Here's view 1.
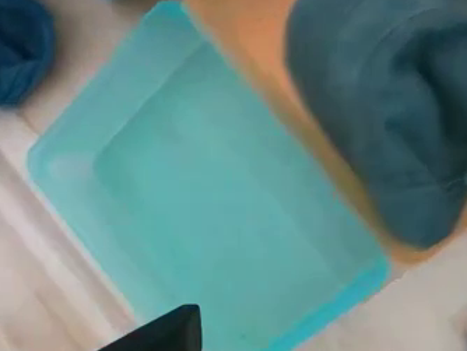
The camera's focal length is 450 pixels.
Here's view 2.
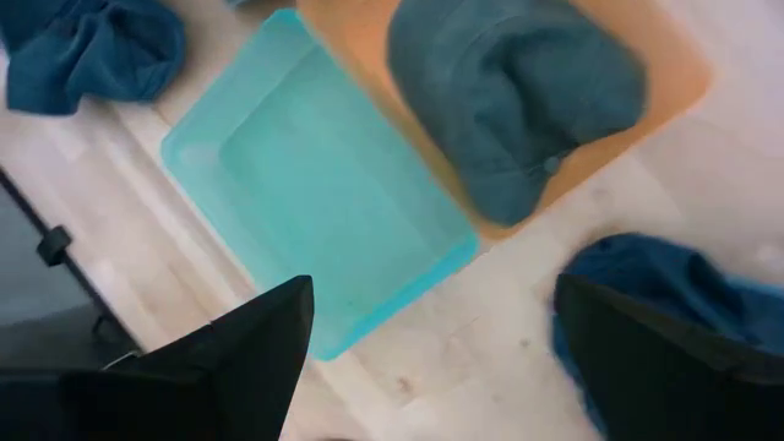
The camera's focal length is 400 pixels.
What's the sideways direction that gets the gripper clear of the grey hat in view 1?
Left.
